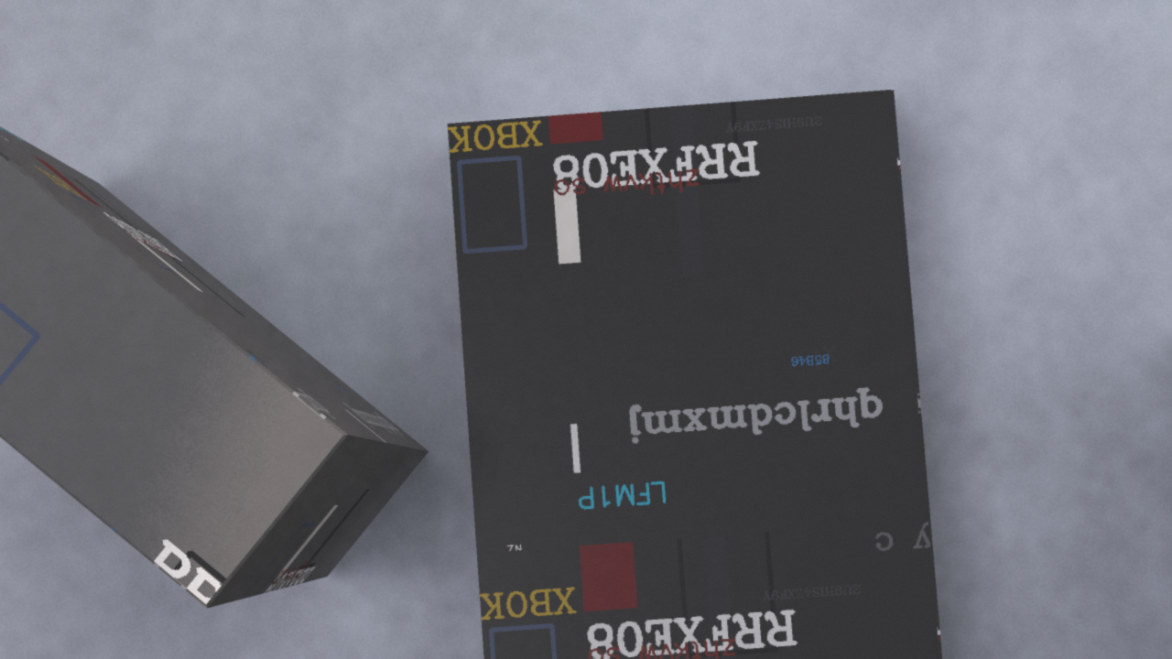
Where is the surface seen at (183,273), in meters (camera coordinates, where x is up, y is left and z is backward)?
(0.018, 0.126, -0.669)

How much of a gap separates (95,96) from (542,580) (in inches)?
9.62

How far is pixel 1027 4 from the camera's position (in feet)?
2.563

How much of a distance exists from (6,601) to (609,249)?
0.832 ft

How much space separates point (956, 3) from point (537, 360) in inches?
8.04

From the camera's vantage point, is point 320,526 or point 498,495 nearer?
point 320,526

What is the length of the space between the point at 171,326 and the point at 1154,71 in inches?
15.49

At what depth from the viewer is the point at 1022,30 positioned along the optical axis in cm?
78.0

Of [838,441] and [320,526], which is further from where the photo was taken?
[838,441]

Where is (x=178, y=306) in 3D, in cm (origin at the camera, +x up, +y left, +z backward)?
(0.6, 10.7, -56.2)

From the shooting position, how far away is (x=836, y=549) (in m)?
0.735

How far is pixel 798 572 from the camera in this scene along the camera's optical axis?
2.409 feet

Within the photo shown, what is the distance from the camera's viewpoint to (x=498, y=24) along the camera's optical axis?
0.785 metres

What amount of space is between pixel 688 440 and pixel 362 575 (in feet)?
0.428

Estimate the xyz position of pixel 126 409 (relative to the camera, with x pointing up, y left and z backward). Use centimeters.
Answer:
(-2.1, 12.0, -56.1)

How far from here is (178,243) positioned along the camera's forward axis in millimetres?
782

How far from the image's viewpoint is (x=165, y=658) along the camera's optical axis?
0.771m

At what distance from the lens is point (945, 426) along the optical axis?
770 millimetres

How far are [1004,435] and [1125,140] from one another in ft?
0.381

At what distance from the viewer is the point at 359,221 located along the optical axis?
0.781 m
